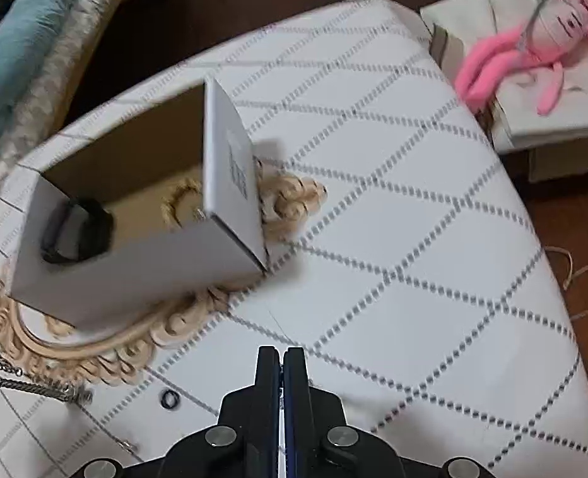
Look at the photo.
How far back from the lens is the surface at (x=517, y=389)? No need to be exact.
6 inches
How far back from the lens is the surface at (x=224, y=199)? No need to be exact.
8 inches
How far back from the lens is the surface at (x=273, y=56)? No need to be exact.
14 inches
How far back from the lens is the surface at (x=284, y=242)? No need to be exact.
10 inches
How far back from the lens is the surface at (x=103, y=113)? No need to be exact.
16 inches
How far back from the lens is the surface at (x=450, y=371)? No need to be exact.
7 inches
